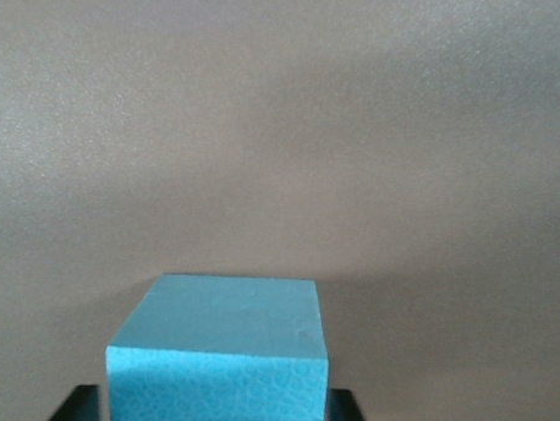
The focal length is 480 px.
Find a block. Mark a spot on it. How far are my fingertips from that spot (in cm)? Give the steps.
Where the fingertips would meet: at (213, 419), depth ≈ 16.4 cm
Block: at (217, 362), depth ≈ 12.5 cm
Forward = object depth - fingertip depth = 12.5 - 16.4 = -3.9 cm
Right of the fingertips ≈ 0.3 cm
Down from the fingertips ≈ -3.0 cm
Distance = √(forward² + right² + down²) = √((-3.9)² + 0.3² + (-3.0)²) = 4.9 cm
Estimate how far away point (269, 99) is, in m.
0.163
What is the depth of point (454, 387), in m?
0.187
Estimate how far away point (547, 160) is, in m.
0.162
